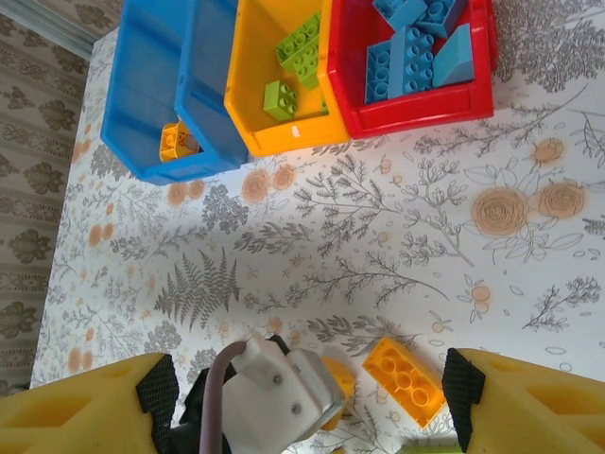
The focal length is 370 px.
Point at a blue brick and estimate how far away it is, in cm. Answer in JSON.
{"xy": [410, 71], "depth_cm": 30.6}
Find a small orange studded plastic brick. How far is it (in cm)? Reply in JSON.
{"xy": [393, 366], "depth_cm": 29.1}
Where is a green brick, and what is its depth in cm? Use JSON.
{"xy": [280, 98], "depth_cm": 39.8}
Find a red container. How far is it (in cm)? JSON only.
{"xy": [357, 27], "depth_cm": 33.5}
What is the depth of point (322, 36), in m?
0.318
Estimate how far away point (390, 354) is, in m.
0.293
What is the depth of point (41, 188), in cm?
74.6
